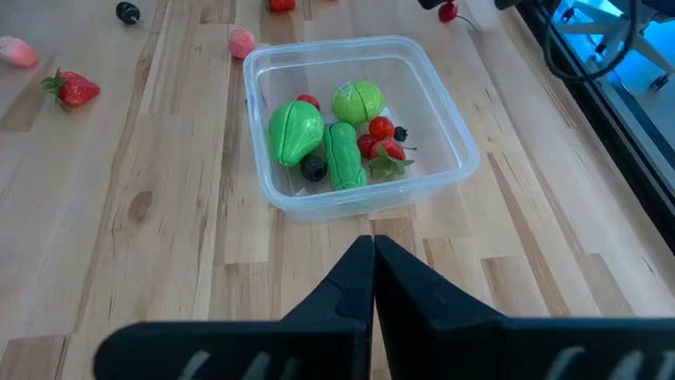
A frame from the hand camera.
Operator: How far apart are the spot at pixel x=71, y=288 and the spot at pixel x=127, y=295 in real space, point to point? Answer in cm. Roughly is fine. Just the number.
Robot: 4
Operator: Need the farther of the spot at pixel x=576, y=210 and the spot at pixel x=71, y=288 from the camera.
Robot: spot at pixel x=576, y=210
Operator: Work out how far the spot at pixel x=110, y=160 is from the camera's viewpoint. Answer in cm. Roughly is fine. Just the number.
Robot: 32
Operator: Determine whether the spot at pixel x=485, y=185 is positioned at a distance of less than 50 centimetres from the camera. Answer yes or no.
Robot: yes
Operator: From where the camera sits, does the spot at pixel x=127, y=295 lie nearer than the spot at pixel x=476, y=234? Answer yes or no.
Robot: yes
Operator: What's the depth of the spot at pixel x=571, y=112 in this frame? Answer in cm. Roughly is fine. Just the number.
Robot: 41
